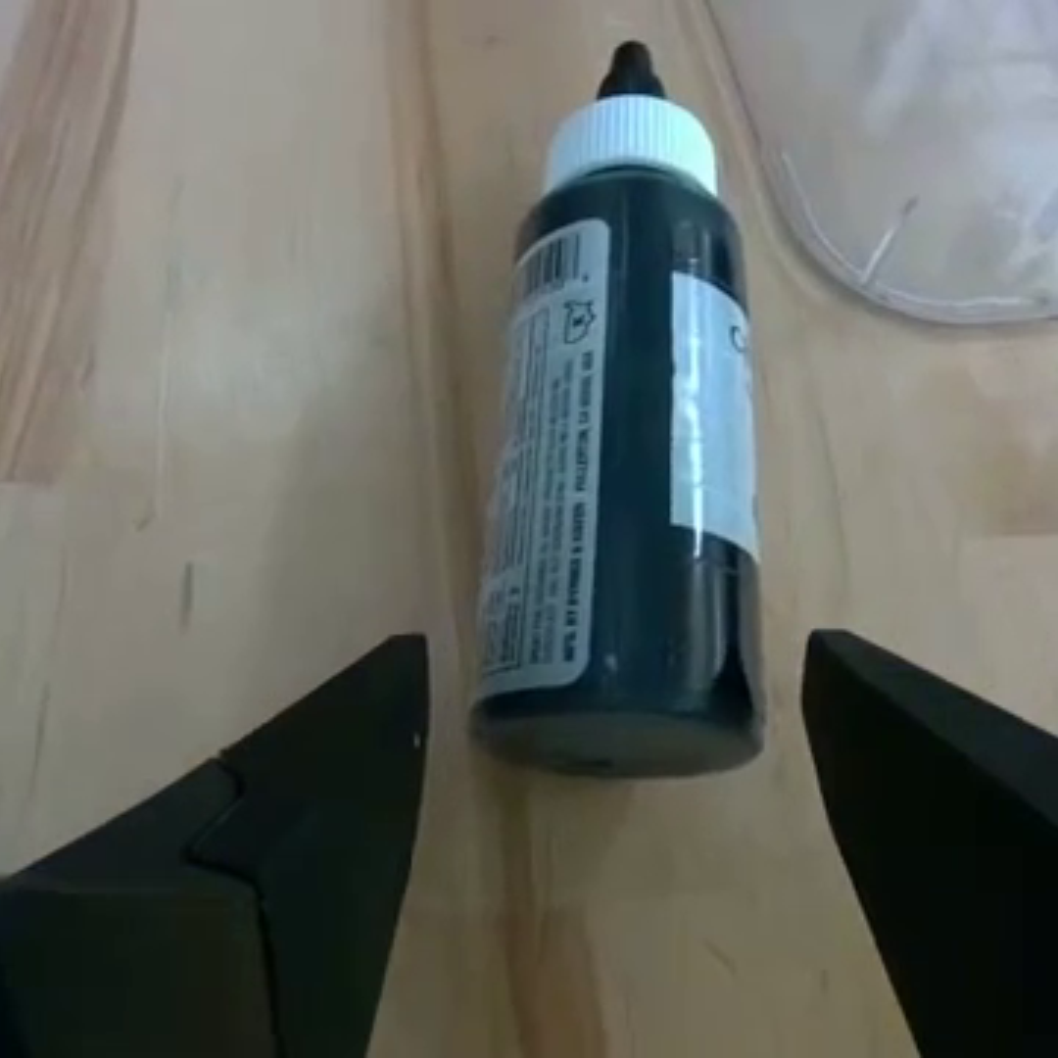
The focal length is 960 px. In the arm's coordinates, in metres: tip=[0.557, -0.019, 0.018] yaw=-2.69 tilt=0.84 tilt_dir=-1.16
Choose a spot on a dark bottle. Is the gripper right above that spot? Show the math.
Dark bottle: pixel (615, 465)
Where the gripper would land: (642, 685)
Gap right in the picture ≈ -0.004 m
Gap up in the picture ≈ 0.021 m
Picture right, in the arm's axes = (cos(yaw), sin(yaw)) = (cos(-2.69), sin(-2.69)) = (-0.900, -0.436)
Picture up, in the arm's axes = (-sin(yaw), cos(yaw)) = (0.436, -0.900)
Move = gap right × picture right + gap up × picture up = -0.004 × (-0.900, -0.436) + 0.021 × (0.436, -0.900) = (0.013, -0.017) m
New position = tip + move = (0.557, -0.019) + (0.013, -0.017) = (0.570, -0.036) m
Length of the move = √(0.013² + (-0.017)²) = 0.021 m
Lined up (within 0.02 m)? 0.021 ≥ 0.02, so no
